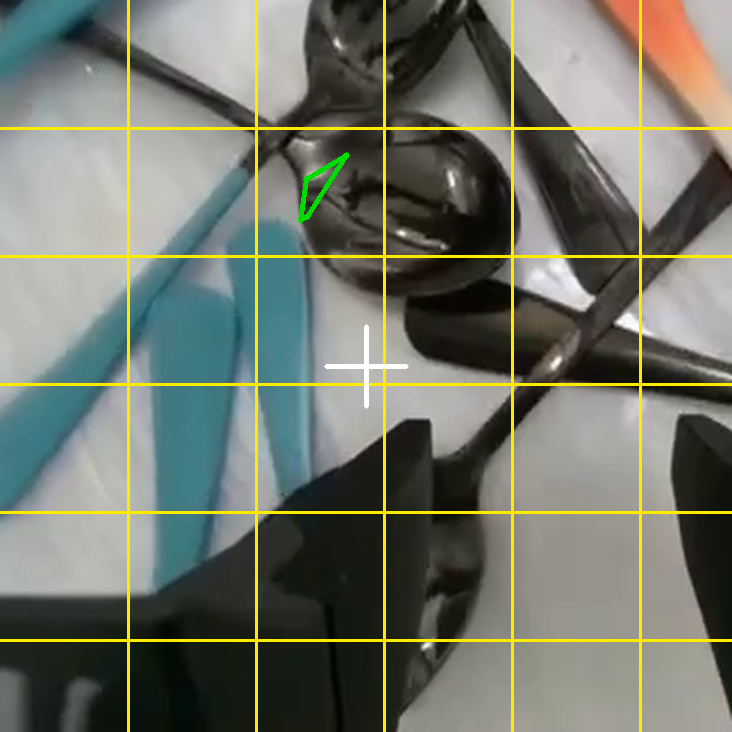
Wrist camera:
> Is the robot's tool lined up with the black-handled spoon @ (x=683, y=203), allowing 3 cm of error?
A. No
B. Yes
A
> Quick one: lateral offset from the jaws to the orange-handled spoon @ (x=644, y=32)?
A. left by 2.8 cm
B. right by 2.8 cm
B
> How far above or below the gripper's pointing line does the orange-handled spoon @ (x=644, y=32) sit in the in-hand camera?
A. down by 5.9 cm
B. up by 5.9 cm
B
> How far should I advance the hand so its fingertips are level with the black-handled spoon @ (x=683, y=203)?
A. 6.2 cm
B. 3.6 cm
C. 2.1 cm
A
